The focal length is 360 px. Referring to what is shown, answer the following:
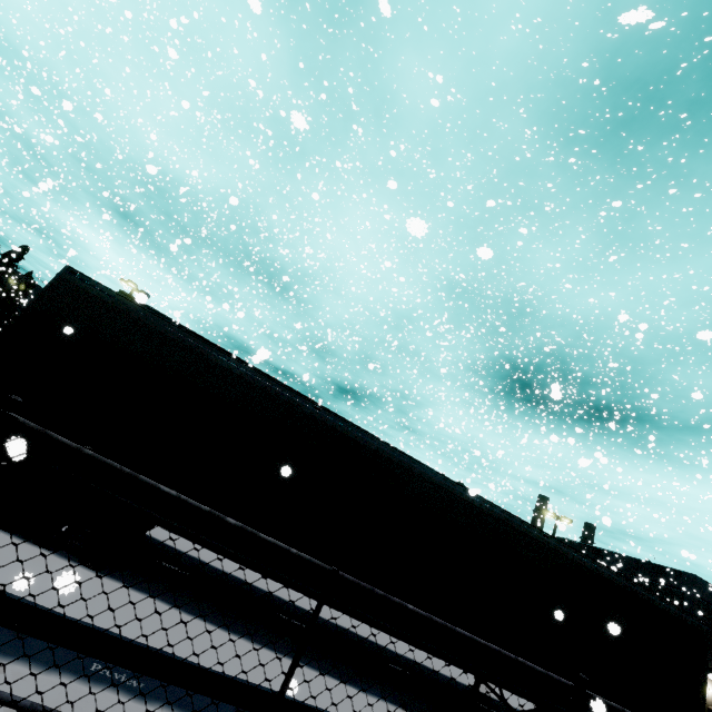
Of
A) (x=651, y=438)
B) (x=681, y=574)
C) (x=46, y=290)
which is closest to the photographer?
(x=46, y=290)

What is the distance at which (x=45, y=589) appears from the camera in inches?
166

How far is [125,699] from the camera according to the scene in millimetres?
3941

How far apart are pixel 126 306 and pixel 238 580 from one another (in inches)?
243

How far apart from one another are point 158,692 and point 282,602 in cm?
390

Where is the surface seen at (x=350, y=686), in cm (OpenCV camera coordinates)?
(-8, 531, 571)

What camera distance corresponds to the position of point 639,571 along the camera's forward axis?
5250 centimetres

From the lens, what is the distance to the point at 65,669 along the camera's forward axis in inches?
154

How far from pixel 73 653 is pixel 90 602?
0.51m

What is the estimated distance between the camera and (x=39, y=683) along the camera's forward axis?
361cm

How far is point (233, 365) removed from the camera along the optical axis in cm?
644

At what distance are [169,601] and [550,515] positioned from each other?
1381 inches

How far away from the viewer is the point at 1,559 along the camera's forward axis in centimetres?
435

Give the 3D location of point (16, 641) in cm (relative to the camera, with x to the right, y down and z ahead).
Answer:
(-377, 317, 395)

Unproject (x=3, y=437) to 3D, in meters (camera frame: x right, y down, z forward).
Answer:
(-5.18, 1.20, 5.23)

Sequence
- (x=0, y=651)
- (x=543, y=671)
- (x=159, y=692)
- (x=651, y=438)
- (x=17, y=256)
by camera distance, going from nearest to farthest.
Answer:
1. (x=543, y=671)
2. (x=0, y=651)
3. (x=159, y=692)
4. (x=651, y=438)
5. (x=17, y=256)

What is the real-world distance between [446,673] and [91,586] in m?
8.65

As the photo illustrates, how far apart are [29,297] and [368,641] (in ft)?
337

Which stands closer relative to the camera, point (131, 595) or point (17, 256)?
point (131, 595)

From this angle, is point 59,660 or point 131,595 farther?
point 131,595

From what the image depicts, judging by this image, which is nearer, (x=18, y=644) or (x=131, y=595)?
(x=18, y=644)

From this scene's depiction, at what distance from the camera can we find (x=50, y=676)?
374 cm

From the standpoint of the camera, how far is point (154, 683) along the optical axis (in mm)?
4383
